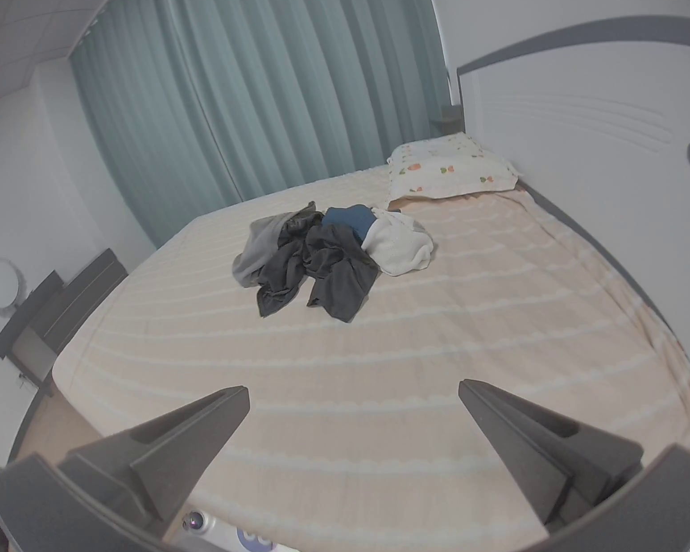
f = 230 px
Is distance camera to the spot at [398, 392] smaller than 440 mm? yes
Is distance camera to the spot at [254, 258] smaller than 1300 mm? yes
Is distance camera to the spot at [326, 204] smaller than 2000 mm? yes
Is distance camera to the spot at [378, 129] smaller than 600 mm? no
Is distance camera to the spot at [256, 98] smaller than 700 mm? no
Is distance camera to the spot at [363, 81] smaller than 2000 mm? yes
